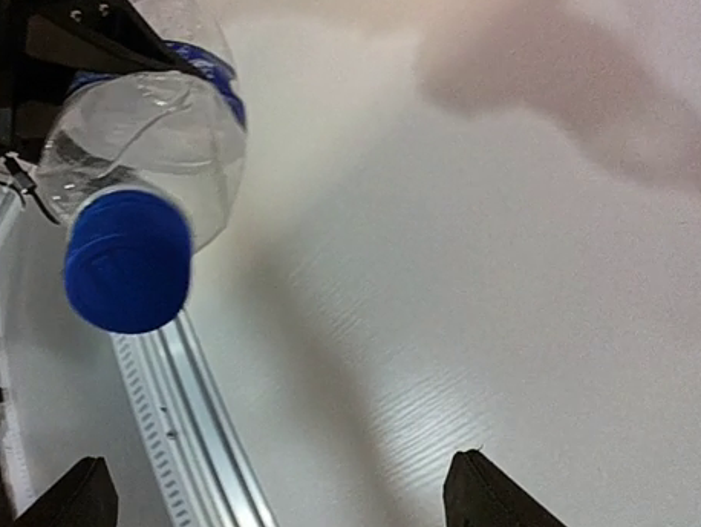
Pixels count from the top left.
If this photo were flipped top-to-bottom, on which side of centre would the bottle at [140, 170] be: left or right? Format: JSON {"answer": "left"}
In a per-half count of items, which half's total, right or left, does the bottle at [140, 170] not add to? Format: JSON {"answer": "right"}
